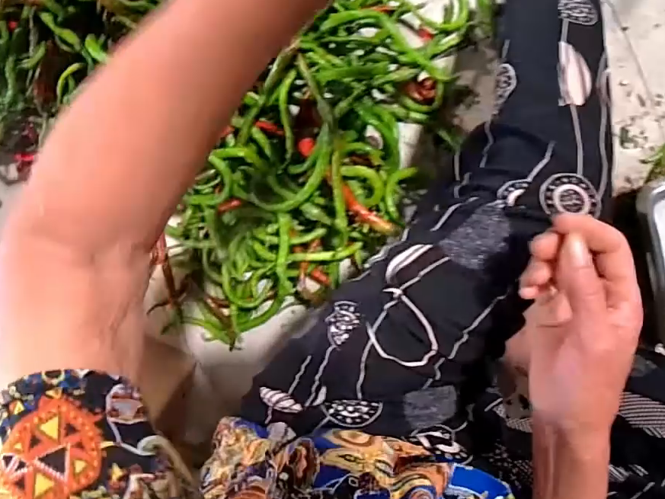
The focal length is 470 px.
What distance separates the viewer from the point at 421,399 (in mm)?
349

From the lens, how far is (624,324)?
0.764 feet

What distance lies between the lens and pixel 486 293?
1.030 feet

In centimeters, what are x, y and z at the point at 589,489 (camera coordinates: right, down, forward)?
(17.3, 14.8, 24.3)

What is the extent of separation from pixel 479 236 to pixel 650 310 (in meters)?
0.414

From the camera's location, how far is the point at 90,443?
14.4 centimetres

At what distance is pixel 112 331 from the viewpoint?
0.645 ft

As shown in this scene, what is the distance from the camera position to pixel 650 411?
34.5 centimetres

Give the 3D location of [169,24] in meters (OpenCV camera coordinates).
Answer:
(-0.062, -0.093, 0.165)

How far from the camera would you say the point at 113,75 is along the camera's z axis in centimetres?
17.1

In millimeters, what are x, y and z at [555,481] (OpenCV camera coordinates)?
(157, 152, 265)

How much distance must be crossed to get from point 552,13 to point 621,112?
10.62 inches

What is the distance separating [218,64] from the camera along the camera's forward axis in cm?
17.3

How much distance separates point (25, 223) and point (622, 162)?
642 millimetres

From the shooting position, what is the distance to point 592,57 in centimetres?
30.6
